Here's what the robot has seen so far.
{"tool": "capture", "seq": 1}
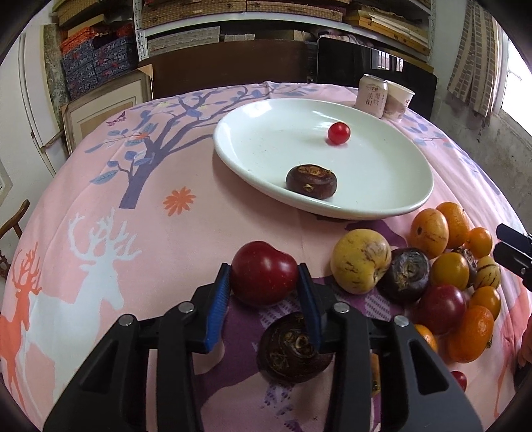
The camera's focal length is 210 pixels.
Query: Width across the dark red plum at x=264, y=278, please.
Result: Around 3.7 centimeters
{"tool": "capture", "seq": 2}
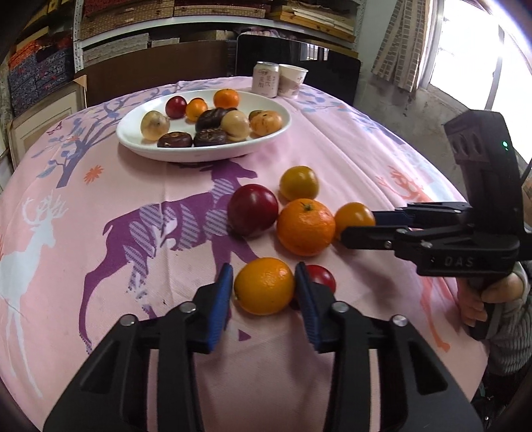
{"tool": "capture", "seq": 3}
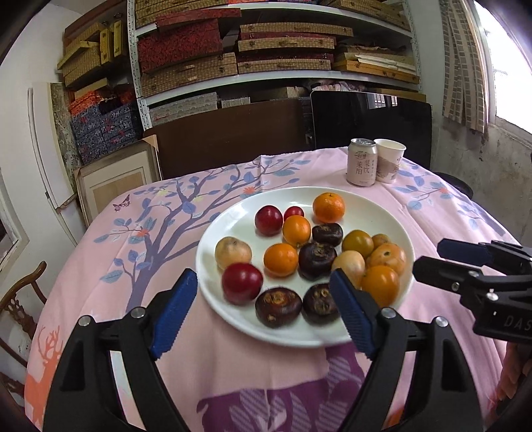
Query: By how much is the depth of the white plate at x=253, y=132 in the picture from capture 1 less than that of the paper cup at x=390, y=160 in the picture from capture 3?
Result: 10.4 centimeters
